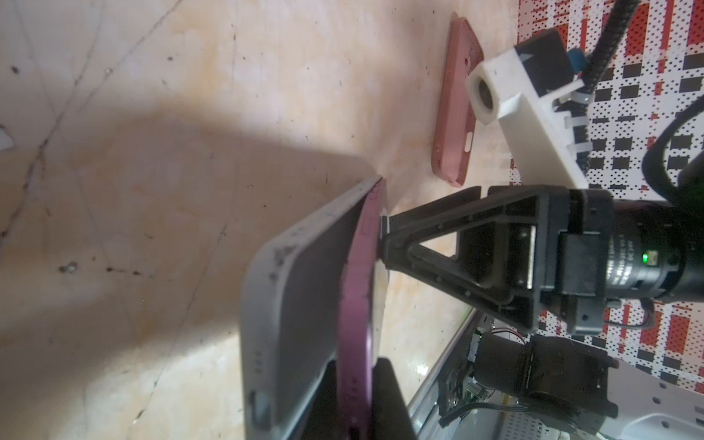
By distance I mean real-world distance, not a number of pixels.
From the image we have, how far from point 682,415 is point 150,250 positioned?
444 millimetres

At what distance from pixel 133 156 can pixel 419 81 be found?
213 millimetres

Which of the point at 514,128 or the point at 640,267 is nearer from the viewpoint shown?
the point at 640,267

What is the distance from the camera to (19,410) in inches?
3.31

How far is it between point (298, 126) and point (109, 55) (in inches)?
2.97

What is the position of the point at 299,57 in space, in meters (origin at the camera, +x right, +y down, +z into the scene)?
(-0.026, -0.076, 0.144)

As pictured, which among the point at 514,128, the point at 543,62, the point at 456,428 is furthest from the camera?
the point at 456,428

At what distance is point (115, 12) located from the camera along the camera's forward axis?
0.089 metres

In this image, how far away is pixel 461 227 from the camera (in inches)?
5.82

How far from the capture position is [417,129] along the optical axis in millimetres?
245

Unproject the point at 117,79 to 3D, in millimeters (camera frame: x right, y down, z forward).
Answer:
(-74, -41, 91)

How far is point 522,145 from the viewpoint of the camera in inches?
7.16

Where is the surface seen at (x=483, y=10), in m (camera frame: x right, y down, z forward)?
(0.160, -0.238, 0.343)

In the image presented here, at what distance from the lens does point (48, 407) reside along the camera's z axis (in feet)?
0.291

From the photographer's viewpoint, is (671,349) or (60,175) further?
(671,349)

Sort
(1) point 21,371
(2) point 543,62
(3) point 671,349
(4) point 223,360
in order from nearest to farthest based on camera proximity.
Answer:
(1) point 21,371 < (4) point 223,360 < (2) point 543,62 < (3) point 671,349

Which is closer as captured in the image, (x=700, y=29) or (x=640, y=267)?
(x=640, y=267)

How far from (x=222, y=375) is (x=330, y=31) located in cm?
17.0

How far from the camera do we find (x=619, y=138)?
1.599ft

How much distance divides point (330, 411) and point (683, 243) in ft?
0.634

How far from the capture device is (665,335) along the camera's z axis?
51.7 cm

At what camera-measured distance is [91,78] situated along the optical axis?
8.7cm

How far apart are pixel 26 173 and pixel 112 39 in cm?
4.4
